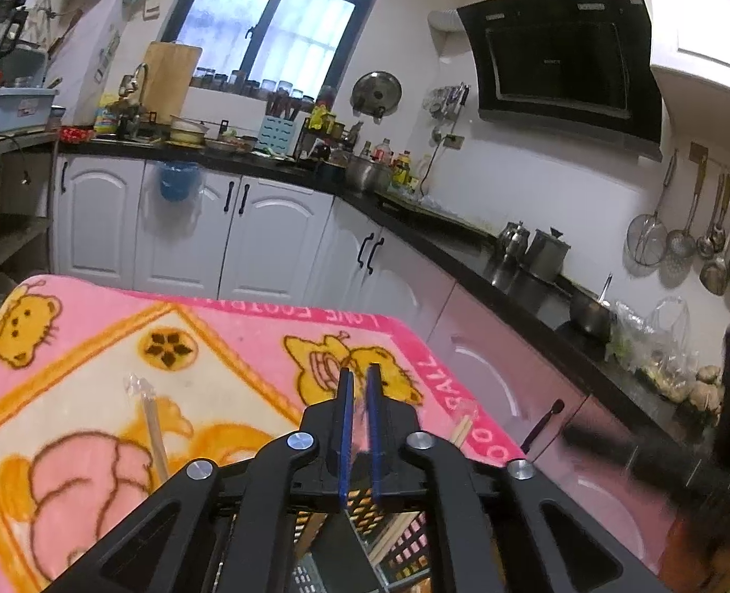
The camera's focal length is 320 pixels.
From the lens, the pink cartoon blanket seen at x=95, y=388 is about 26 centimeters away.
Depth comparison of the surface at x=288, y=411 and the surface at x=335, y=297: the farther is the surface at x=335, y=297.
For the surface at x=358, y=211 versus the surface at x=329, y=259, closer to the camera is the surface at x=358, y=211.
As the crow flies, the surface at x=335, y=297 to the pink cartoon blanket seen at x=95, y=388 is 100 centimeters.
